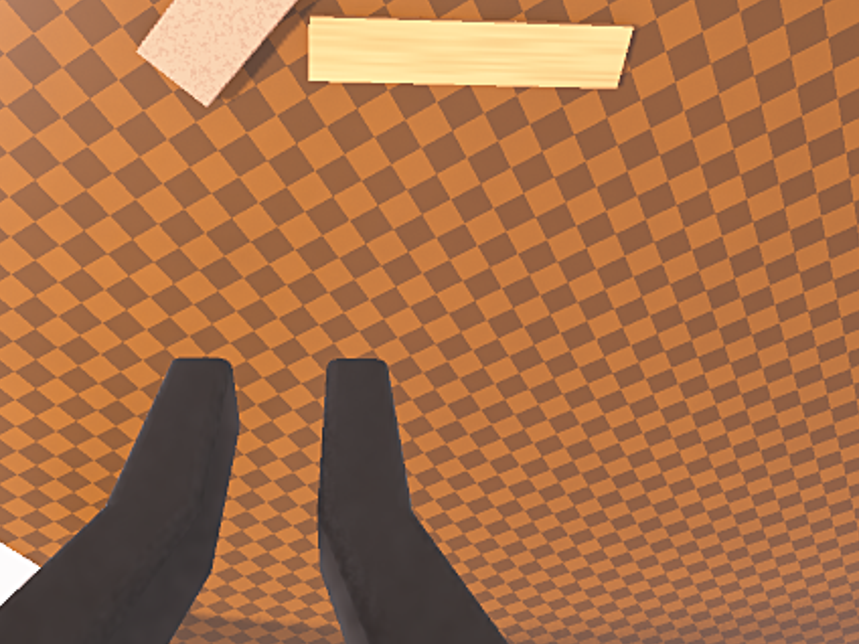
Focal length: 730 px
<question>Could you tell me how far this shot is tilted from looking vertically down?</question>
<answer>approx. 40 deg</answer>
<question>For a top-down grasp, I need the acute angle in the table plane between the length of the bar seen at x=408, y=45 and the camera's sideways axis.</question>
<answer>approx. 6 deg</answer>
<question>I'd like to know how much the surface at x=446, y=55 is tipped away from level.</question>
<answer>approx. 0 deg</answer>
